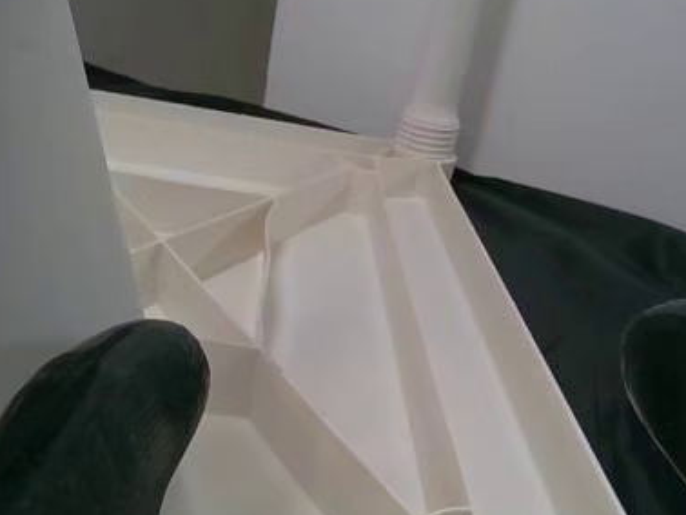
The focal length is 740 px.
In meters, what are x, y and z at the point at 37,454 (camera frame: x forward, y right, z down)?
(0.063, -0.026, 0.017)

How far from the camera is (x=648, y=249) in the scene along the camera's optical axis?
465 mm

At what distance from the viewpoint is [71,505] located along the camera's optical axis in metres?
0.06

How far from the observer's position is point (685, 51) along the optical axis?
0.53 meters

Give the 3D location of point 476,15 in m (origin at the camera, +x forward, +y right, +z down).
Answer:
(0.557, 0.102, -0.184)

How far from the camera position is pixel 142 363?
0.08 metres

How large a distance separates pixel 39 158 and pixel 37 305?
0.059ft

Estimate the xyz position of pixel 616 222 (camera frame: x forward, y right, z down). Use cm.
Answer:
(49.2, 18.5, -2.4)

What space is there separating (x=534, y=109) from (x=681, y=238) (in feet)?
0.56

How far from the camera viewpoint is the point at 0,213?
0.08m

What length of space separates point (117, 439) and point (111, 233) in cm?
3.3

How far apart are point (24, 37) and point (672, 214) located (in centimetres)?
56.0

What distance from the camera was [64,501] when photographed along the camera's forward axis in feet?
0.20

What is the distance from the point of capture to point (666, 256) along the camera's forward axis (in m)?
0.46

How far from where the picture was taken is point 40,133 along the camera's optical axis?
0.08m

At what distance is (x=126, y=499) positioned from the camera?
73 mm
